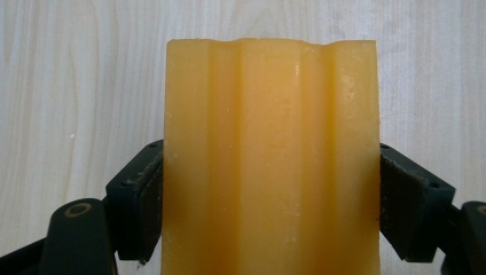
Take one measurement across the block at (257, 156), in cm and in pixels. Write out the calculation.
Actual size ≈ 6.5 cm
Edges: (164, 156), (379, 156)
Apparent size = 379 - 164 = 215 px
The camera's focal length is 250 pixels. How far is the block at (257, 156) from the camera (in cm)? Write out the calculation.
Depth = focal length × actual size / apparent size = 250 × 6.5 / 215 = 7.6 cm
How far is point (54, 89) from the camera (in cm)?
17.6
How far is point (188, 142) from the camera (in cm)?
7.4
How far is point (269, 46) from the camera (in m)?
0.073
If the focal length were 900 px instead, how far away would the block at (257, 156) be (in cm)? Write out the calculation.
Depth = focal length × actual size / apparent size = 900 × 6.5 / 215 = 27.2 cm
